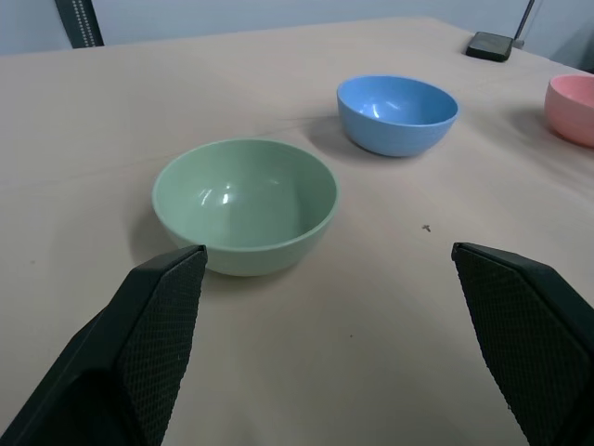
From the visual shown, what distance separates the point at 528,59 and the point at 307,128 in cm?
57.8

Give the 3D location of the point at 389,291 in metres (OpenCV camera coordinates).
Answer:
(0.064, 0.046, 0.255)

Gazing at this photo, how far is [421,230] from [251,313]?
6.36 inches

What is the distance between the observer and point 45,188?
1.071 feet

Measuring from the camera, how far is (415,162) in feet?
1.28

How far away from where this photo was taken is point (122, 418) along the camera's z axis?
60mm

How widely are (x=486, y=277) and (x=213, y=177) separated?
255 mm

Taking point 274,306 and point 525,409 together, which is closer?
point 525,409

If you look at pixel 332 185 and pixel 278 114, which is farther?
pixel 278 114

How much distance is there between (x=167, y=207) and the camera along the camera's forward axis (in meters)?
0.26

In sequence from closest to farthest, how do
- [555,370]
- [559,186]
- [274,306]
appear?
1. [555,370]
2. [274,306]
3. [559,186]

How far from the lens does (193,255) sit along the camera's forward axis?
0.09 meters

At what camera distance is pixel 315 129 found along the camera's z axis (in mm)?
431

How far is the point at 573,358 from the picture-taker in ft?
0.20

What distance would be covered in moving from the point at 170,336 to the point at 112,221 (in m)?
0.25

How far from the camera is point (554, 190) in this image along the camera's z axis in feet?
1.23

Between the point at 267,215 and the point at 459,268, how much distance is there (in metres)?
0.22

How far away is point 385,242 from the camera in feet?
0.96

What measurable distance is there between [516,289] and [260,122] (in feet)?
1.31

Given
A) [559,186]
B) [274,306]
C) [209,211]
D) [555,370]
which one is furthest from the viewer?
[559,186]

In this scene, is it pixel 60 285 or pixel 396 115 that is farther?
pixel 396 115

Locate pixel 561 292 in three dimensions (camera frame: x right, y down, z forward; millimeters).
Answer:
(50, 13, 68)

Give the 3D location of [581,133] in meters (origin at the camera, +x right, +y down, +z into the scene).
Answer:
(0.340, -0.110, 0.431)
